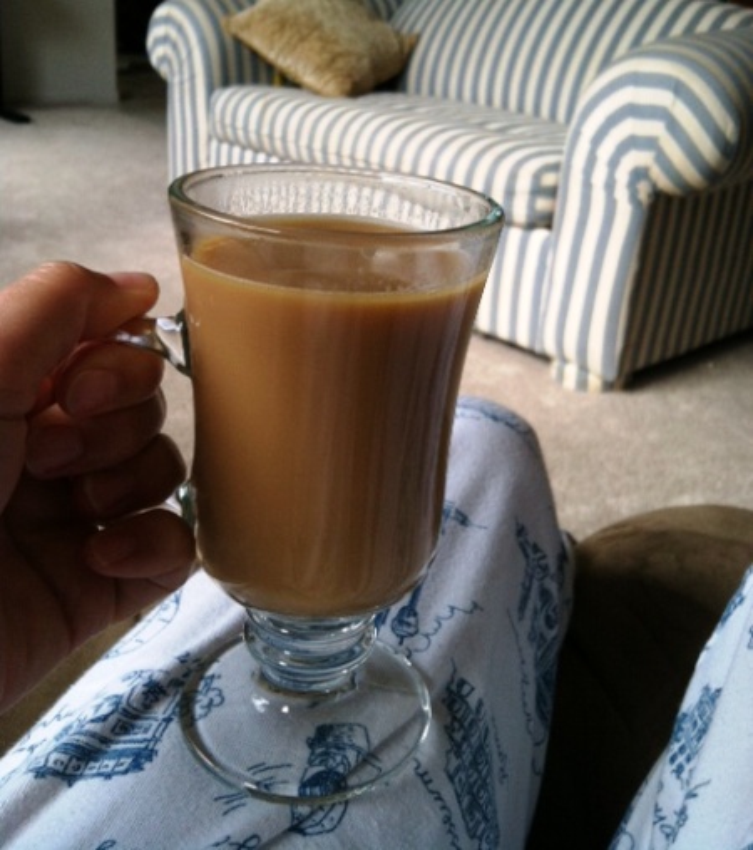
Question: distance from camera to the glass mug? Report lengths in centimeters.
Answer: 38.3cm

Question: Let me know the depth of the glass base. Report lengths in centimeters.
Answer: 40.5cm

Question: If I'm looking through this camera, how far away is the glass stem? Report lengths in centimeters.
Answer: 41.7cm

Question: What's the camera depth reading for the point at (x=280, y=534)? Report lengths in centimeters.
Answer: 39.2cm

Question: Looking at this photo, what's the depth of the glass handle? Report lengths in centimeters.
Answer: 40.2cm

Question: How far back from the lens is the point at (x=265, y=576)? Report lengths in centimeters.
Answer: 39.7cm

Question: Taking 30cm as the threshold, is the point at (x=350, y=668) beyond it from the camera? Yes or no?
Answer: yes

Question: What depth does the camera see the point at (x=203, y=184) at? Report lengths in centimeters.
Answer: 39.6cm

